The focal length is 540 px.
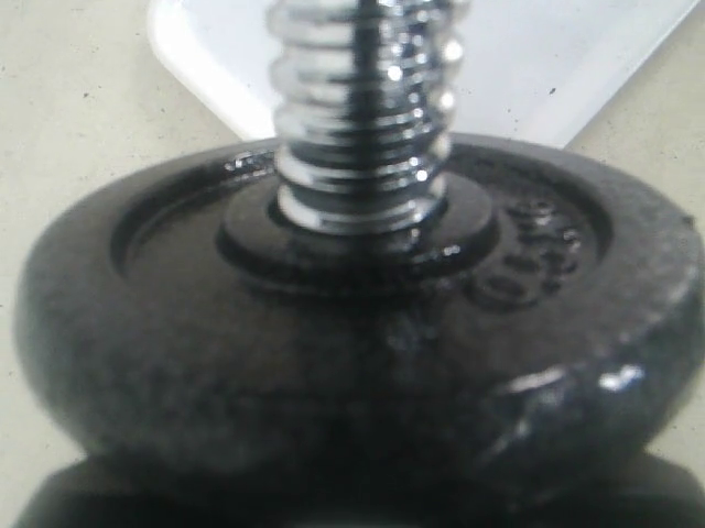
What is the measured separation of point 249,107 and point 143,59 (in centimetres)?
7.3

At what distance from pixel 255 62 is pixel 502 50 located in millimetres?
130

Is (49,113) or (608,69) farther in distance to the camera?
(49,113)

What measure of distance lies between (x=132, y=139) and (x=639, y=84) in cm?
26.0

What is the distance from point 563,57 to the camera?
0.853ft

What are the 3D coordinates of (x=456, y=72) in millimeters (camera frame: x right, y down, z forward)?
(52, -83, 269)

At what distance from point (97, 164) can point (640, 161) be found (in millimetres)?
281

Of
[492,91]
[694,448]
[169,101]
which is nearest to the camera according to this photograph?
[694,448]

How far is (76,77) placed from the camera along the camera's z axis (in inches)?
12.64

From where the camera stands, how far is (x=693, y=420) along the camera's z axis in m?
0.224

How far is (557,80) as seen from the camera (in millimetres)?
259

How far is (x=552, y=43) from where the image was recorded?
26.2 cm

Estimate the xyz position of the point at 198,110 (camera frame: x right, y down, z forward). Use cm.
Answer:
(-8.3, -7.1, 29.8)

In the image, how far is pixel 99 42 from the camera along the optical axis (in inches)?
12.63

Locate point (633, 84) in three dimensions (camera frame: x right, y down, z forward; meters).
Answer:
(0.130, -0.071, 0.251)

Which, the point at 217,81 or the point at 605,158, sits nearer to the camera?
the point at 605,158

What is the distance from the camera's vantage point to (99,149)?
31.0cm

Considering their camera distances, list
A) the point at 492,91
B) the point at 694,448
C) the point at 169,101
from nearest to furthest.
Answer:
the point at 694,448 < the point at 492,91 < the point at 169,101

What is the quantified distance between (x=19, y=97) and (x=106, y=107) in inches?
2.40

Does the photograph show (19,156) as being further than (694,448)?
Yes

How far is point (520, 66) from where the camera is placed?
26.4 centimetres

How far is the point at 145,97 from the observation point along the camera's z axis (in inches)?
12.14

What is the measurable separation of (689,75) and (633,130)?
0.033 meters
